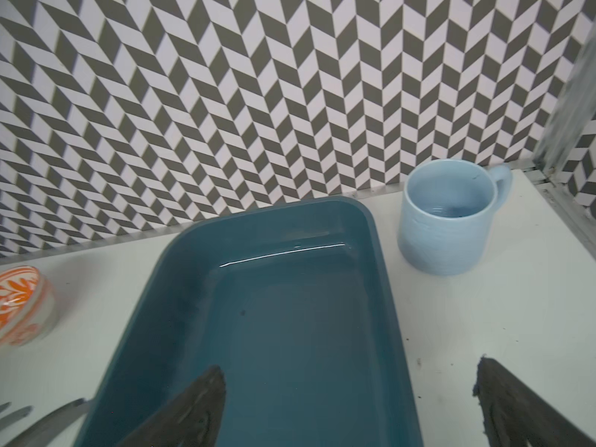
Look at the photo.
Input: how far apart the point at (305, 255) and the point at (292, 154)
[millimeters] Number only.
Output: 151
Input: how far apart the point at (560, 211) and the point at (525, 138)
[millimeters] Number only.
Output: 117
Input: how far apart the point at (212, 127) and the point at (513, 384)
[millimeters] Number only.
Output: 388
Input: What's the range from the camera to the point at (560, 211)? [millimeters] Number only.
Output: 321
